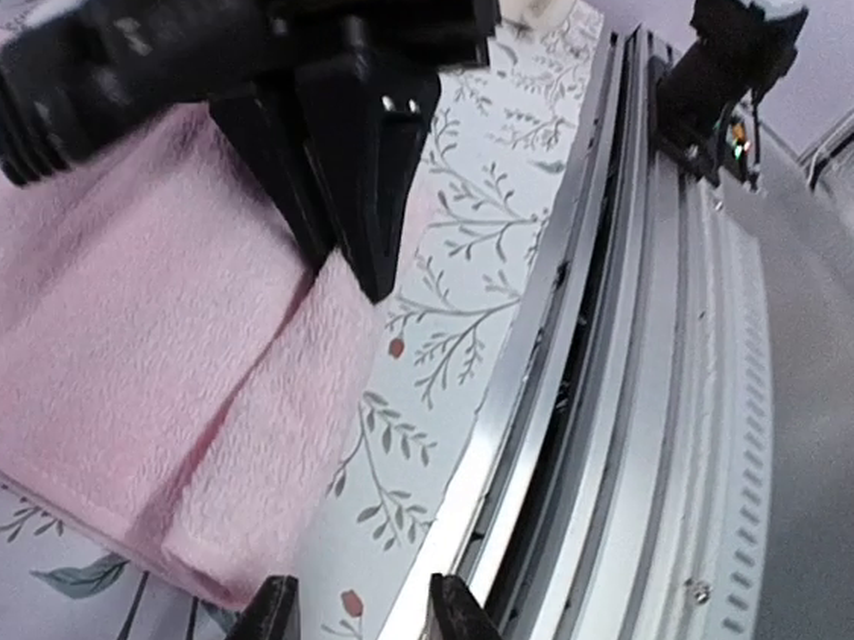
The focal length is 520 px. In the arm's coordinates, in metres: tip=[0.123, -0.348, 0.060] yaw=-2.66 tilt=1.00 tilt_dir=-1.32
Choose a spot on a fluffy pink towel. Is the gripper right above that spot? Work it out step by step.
Fluffy pink towel: at (116, 333)
Going straight down, the gripper lands at: (307, 597)
Gap right in the picture ~ -0.064 m
Gap up in the picture ~ 0.068 m
Picture right, in the arm's axes = (cos(yaw), sin(yaw)) = (cos(-2.66), sin(-2.66)) = (-0.886, -0.463)
Picture up, in the arm's axes = (-sin(yaw), cos(yaw)) = (0.463, -0.886)
Move = gap right * picture right + gap up * picture up = -0.064 * (-0.886, -0.463) + 0.068 * (0.463, -0.886) = (0.088, -0.031) m
Goal = tip + move = (0.123, -0.348) + (0.088, -0.031) = (0.211, -0.379) m
Distance to move = sqrt(0.088**2 + (-0.031)**2) = 0.093 m
Lined up (within 0.02 m)? 0.093 >= 0.02, so no
